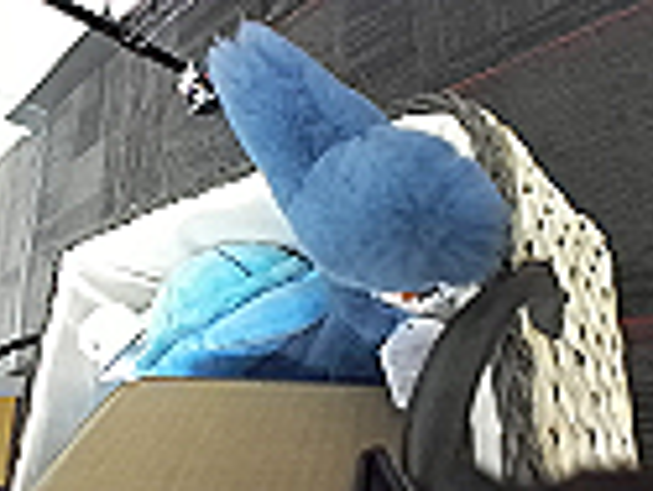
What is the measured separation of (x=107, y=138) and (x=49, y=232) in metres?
0.421

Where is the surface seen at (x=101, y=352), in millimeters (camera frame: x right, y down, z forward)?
(-188, 90, 380)

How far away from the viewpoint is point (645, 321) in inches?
16.74

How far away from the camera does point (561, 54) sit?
520 millimetres

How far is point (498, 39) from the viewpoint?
57.6 centimetres

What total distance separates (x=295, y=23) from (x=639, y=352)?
0.759 meters

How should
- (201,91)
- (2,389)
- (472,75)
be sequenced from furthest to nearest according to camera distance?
(2,389) → (201,91) → (472,75)

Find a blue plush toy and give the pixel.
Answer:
[357, 185]

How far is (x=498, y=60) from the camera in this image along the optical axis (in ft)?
1.870

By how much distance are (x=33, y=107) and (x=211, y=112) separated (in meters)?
1.109

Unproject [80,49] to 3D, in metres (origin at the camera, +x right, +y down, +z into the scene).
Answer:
(-0.774, -0.619, 1.438)

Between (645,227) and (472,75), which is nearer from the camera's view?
(645,227)

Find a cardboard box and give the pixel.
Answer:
(201,430)

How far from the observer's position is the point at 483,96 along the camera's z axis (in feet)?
1.885

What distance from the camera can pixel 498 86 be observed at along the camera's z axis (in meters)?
0.564

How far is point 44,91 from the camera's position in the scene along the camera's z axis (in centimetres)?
159.7

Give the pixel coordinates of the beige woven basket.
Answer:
(566,248)

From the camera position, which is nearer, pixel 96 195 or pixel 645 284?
pixel 645 284

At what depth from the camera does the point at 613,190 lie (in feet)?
1.516

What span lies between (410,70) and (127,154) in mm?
869
